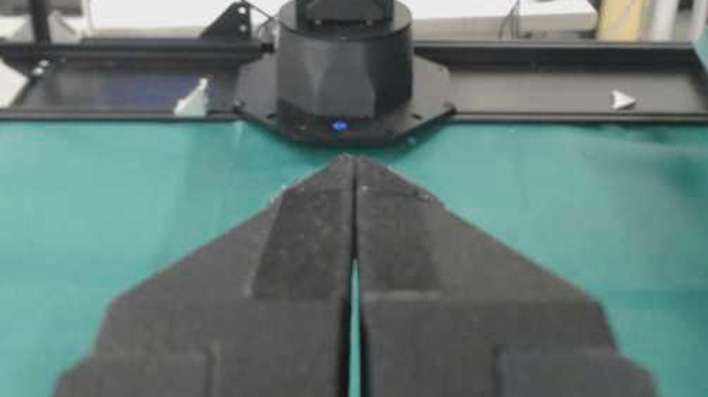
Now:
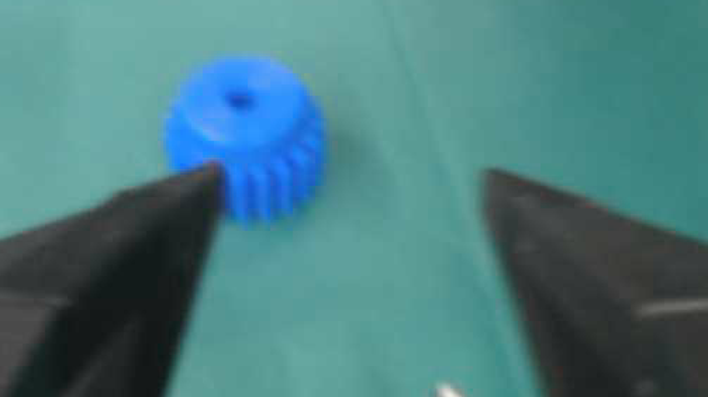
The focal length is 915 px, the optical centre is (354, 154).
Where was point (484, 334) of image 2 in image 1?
out of view
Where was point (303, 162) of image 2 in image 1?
out of view
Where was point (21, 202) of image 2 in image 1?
out of view
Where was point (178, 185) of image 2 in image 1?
on the gripper
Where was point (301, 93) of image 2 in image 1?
out of view
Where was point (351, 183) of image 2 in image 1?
out of view
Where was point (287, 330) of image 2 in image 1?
out of view
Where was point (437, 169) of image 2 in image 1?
out of view
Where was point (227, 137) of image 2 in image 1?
out of view
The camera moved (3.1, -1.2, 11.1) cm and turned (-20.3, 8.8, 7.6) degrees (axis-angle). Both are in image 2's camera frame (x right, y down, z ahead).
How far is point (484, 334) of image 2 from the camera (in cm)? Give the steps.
Same point in image 1: out of view, so can't triangulate
Depth by eye ≈ 34.2 cm
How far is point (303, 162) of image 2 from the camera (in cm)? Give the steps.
Same point in image 1: out of view, so can't triangulate
Depth by eye ≈ 36.2 cm
